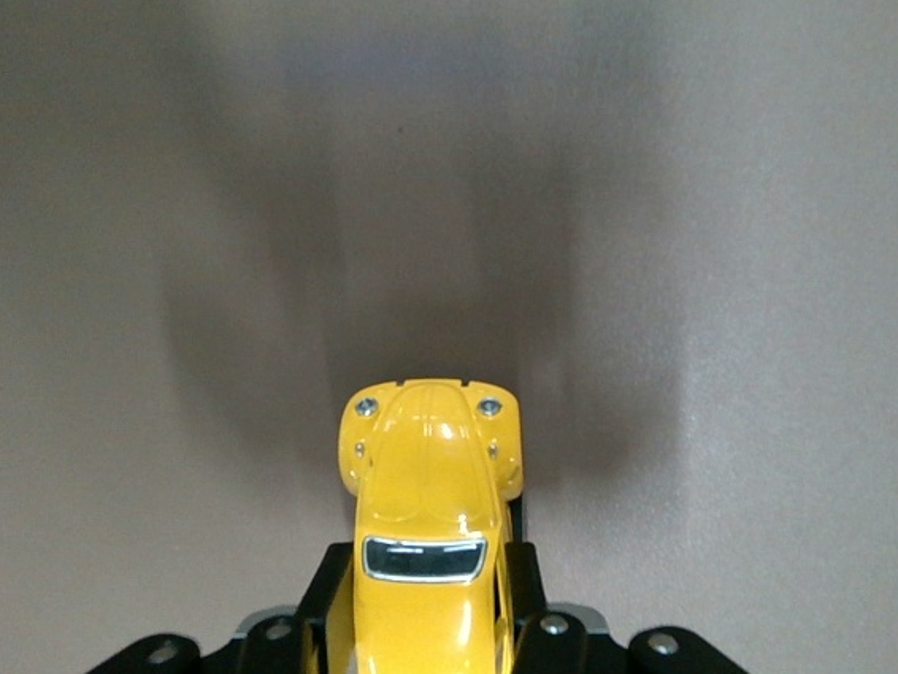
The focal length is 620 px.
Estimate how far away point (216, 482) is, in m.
0.176
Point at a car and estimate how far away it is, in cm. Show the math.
Position in the image: (425, 568)
Edge pixels: (354, 552), (503, 552)
Size in pixels = 503 - 354 = 149 px
True size: about 3.4 cm
Depth = focal length * true size / size in pixels = 620 * 3.4 / 149 = 14.1 cm
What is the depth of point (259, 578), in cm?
18.0
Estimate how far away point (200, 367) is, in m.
0.170
